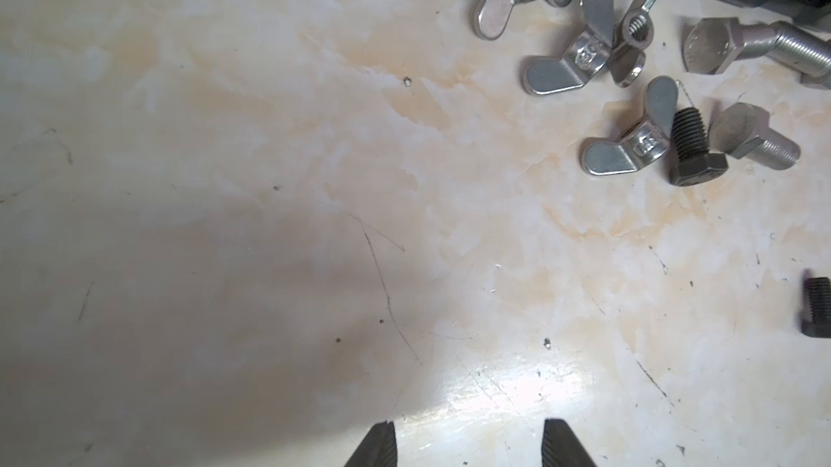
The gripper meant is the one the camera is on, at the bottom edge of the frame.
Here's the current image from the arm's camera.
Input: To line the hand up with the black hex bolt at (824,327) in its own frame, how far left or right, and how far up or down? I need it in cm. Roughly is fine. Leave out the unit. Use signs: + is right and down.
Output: [21, 4]
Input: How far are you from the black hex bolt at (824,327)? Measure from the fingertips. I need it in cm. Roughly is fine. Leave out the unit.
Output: 23
